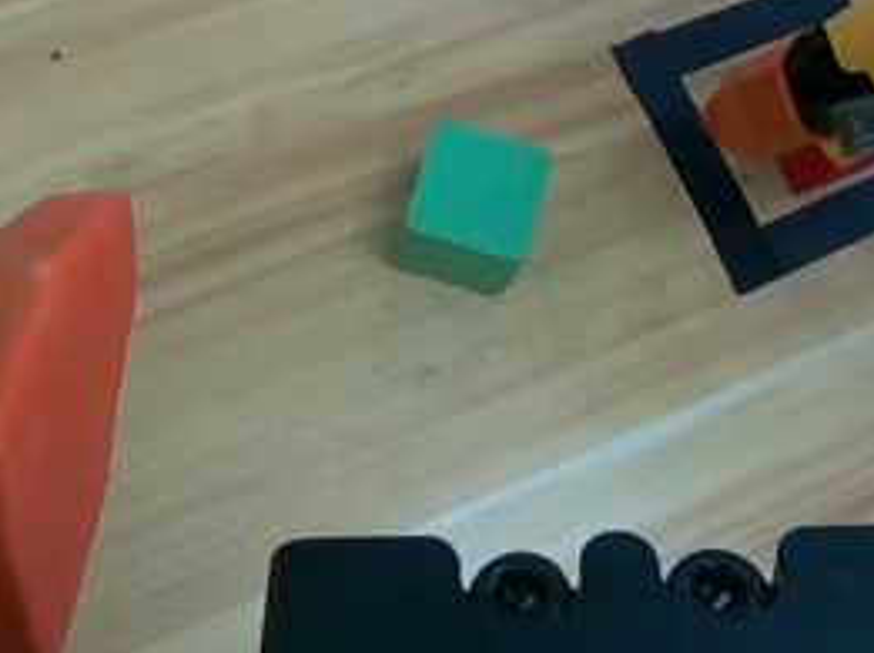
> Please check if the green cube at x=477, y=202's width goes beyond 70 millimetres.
no
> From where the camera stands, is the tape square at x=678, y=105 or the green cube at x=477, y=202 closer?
the green cube
